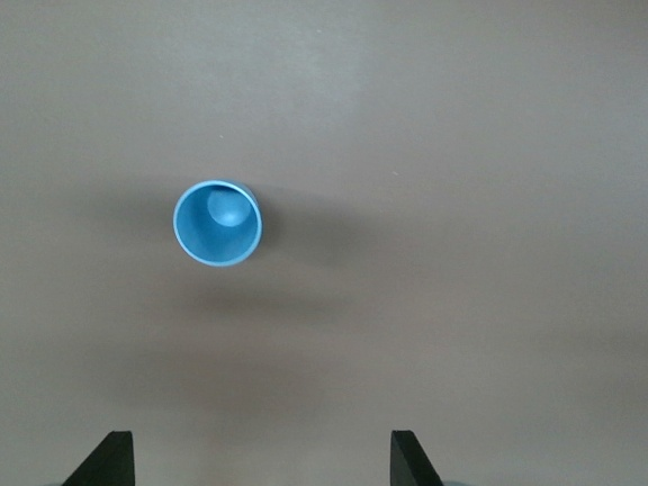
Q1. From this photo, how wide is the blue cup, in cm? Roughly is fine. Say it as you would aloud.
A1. nine centimetres

